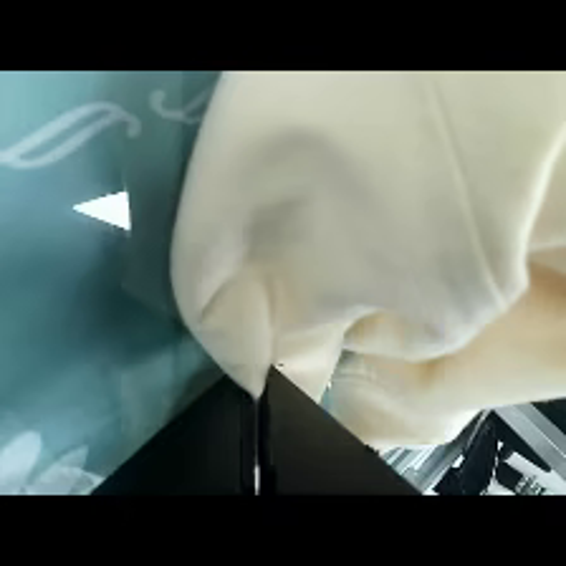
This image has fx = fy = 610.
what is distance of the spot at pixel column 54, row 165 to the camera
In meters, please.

0.105 m.

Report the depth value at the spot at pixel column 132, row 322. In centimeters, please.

13.9 cm.

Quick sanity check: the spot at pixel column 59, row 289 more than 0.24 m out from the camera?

Nope.

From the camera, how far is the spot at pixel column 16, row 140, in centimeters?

9.8 cm.

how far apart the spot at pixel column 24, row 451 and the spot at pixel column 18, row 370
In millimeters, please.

24 mm.

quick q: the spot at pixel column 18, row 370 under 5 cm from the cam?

Nope.

